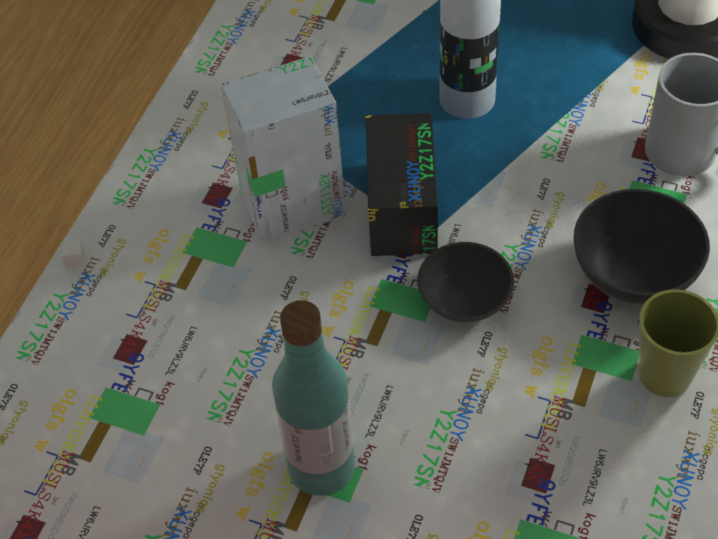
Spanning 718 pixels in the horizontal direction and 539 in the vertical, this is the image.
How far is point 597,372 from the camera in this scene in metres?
1.187

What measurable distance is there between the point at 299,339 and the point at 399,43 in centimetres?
59.2

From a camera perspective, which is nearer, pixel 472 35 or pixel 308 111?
pixel 308 111

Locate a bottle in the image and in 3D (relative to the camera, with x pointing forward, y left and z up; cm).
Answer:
(312, 405), at (100.9, 3.6, -10.6)

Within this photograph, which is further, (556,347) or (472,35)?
(472,35)

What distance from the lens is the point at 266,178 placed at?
1.220 meters

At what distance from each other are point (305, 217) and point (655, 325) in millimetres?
358

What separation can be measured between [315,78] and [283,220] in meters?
0.156

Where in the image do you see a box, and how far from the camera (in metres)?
[401,184], 1.233 metres

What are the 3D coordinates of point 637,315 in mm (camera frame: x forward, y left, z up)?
(1223, -263, -43)

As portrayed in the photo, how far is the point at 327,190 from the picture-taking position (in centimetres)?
126.8

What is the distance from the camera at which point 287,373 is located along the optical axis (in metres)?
1.001

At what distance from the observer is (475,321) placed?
1.202 meters

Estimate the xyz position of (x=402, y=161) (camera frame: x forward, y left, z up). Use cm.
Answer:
(125.0, -4.2, 10.4)

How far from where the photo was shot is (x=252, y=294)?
4.124ft

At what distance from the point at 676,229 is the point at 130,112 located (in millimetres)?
1485

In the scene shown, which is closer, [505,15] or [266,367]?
[266,367]

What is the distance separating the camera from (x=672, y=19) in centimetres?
140.7

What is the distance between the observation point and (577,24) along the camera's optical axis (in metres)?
1.459
